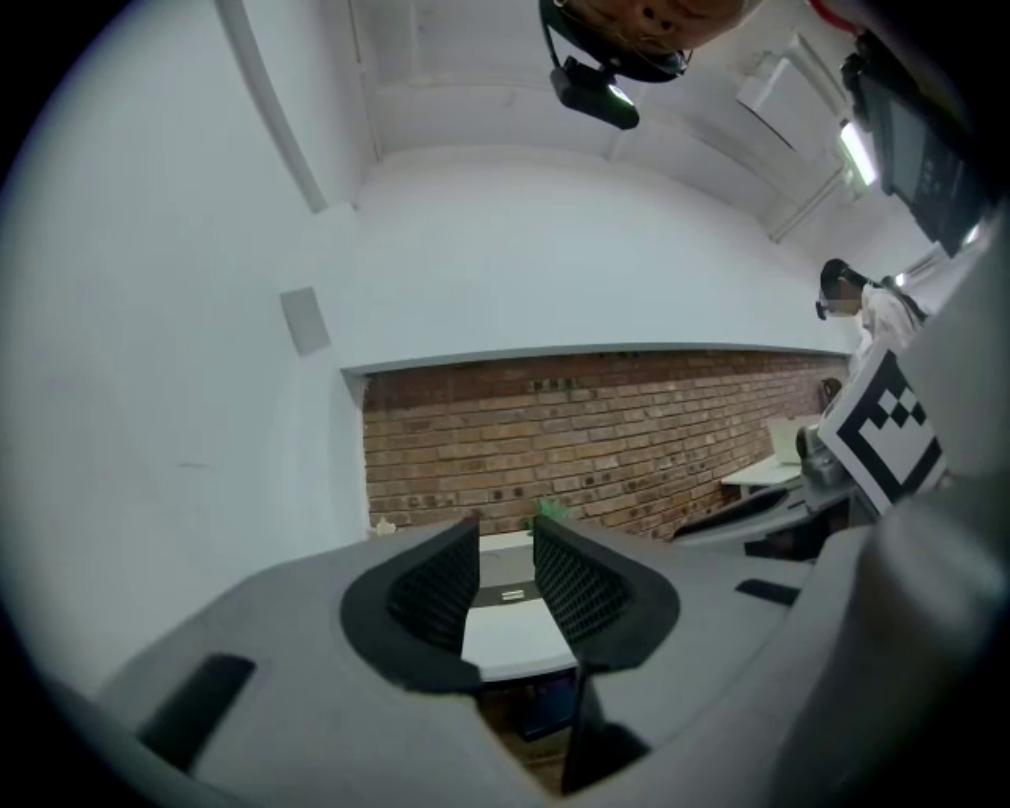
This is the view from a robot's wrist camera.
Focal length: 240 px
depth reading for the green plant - 32.0 in
